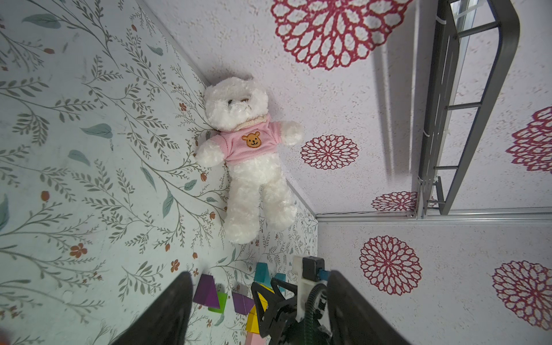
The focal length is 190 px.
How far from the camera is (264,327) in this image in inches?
2.46

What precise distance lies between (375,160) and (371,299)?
1.792 ft

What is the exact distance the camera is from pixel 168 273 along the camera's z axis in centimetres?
29.2

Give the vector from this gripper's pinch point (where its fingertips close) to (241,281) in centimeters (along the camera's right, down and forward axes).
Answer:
(-4.7, 17.5, 32.3)

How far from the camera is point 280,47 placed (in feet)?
1.195

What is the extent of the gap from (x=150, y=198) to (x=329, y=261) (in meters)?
0.841

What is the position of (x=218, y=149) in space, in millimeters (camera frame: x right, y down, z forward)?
(-84, -38, 363)

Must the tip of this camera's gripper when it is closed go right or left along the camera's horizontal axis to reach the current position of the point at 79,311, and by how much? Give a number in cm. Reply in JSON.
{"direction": "left", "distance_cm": 19.4}

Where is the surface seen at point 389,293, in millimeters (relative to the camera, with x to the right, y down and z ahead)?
(491, 445, 745)

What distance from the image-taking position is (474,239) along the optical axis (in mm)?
681

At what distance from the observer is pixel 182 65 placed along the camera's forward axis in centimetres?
36.6

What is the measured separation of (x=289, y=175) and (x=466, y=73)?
49.7 cm

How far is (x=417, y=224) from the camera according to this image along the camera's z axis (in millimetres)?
772

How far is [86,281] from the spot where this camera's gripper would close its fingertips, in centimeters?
23.8

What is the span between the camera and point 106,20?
264 mm

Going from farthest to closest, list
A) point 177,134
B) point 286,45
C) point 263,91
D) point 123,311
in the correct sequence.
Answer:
point 263,91 > point 286,45 > point 177,134 > point 123,311

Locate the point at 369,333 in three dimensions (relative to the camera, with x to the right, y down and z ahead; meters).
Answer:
(0.035, 0.050, 0.064)

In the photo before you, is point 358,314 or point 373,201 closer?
point 358,314

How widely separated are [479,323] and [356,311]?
3.132 ft

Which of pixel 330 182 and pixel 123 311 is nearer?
pixel 123 311

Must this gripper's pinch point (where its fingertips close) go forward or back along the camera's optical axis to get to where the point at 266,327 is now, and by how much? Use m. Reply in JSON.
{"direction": "back", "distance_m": 0.032}

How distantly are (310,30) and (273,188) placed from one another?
0.930 feet

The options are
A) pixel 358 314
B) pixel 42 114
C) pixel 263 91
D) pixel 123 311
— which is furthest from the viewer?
pixel 263 91

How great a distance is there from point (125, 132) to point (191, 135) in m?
0.108

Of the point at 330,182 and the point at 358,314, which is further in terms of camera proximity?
the point at 330,182

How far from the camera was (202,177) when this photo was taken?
370 mm

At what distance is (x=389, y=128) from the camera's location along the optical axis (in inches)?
18.77
